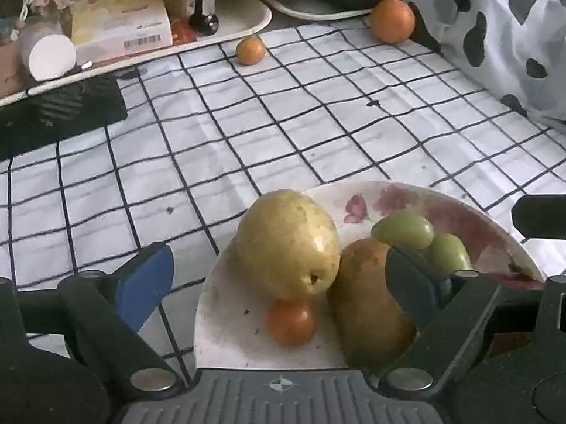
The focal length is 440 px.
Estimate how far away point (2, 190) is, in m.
0.30
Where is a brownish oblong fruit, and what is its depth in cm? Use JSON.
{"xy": [369, 306], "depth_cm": 20.4}
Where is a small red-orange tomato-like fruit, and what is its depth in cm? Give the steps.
Location: (292, 321)
Endpoints: (267, 324), (316, 322)
Size in pixels = √((316 - 267)² + (324 - 322)²) = 49 px
Real size ≈ 2.5 cm
Distance = focal length × real size / size in pixels = 440 × 2.5 / 49 = 22.4 cm
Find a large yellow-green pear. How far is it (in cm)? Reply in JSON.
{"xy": [288, 242], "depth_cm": 19.8}
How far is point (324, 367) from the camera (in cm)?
21.2
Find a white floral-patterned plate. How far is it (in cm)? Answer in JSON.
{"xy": [225, 341], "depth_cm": 21.1}
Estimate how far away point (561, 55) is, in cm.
37.7
